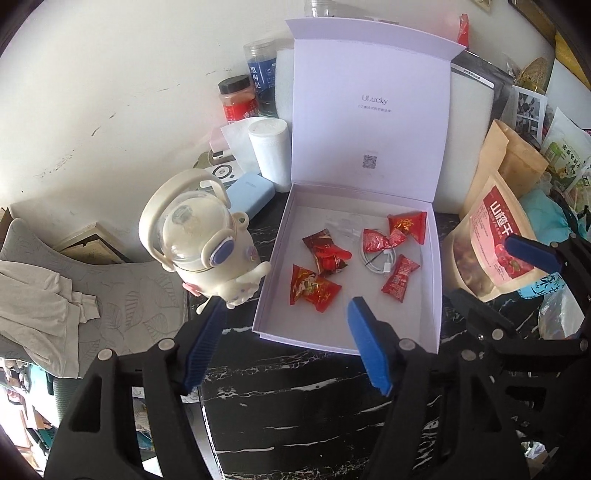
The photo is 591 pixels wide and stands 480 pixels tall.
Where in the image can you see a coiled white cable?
[380,258]

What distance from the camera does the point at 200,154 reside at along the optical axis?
0.485 metres

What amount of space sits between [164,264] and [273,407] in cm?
21.7

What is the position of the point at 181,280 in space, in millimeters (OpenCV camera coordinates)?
(-327, 133, 636)

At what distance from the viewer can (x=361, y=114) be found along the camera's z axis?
25.4 cm

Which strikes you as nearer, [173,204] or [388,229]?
[173,204]

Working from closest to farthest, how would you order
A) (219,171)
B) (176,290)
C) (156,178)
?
(219,171) → (156,178) → (176,290)

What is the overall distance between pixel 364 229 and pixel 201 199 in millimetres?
227

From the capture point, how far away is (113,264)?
654 millimetres

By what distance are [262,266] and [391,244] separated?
18.1 cm

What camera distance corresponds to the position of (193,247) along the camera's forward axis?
0.185 metres

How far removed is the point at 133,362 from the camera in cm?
6.3

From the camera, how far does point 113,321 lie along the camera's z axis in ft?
1.771

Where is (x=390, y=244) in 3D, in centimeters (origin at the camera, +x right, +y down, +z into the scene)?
(14.1, 1.0, 29.1)

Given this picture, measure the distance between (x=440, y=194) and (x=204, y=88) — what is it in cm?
47.3

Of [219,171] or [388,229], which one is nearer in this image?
[388,229]

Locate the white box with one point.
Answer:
(436, 266)

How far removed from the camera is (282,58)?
0.795 ft

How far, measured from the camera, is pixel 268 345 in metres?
0.272

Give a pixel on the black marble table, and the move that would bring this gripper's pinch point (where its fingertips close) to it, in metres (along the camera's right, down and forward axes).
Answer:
[295, 406], offset (0.010, 0.177, 0.096)
